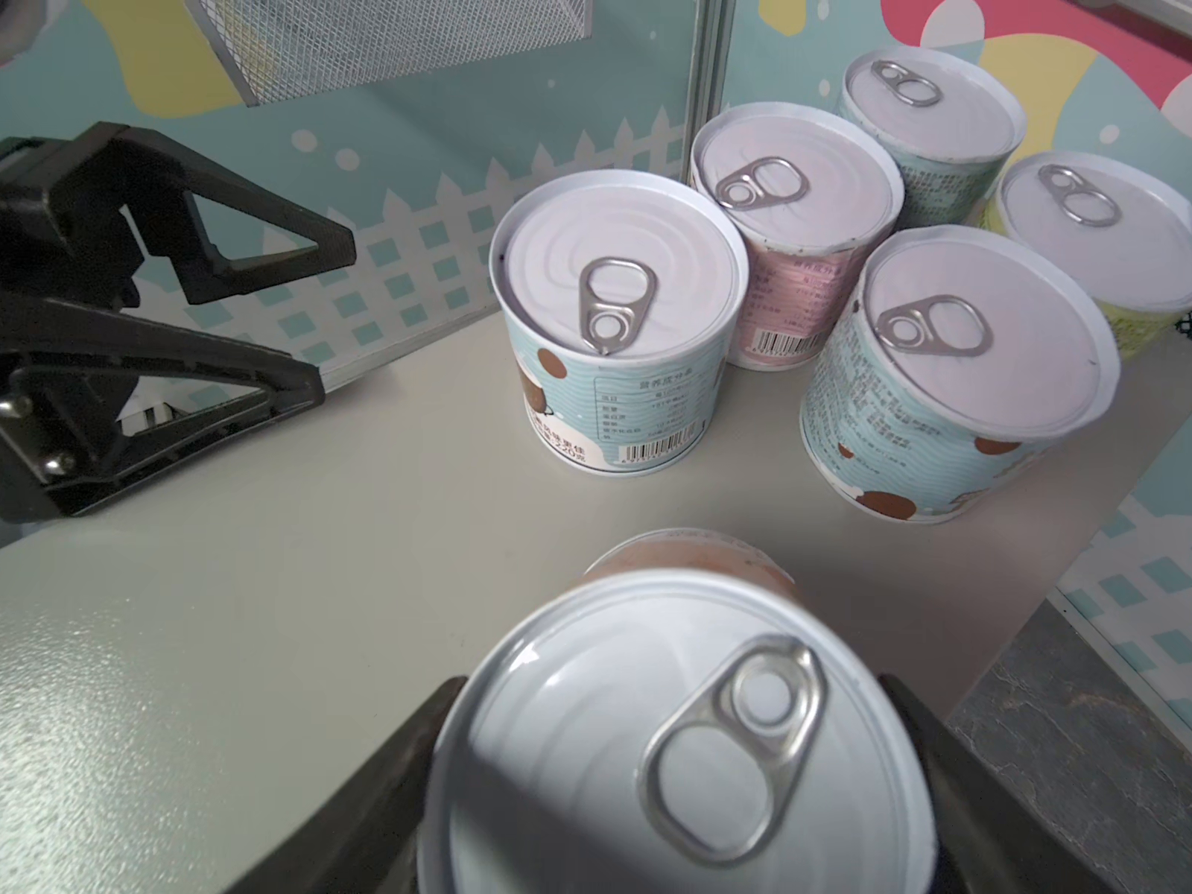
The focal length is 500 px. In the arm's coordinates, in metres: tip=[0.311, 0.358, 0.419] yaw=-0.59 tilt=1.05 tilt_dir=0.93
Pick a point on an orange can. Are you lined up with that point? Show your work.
Orange can: pixel (666, 736)
Spot straight below the gripper: (666, 713)
Error right in the image ≈ -0.002 m
Error up in the image ≈ -0.005 m
Image right, in the arm's axes = (cos(yaw), sin(yaw)) = (cos(-0.59), sin(-0.59)) = (0.831, -0.556)
Image up, in the arm's axes = (-sin(yaw), cos(yaw)) = (0.556, 0.831)
Move = error right × image right + error up × image up = -0.002 × (0.831, -0.556) + (-0.005) × (0.556, 0.831) = (-0.004, -0.003) m
Goal = tip + move = (0.311, 0.358) + (-0.004, -0.003) = (0.307, 0.355) m
Length of the move = √((-0.004)² + (-0.003)²) = 0.005 m
Lined up (within 0.02 m)? 0.005 < 0.02, so yes
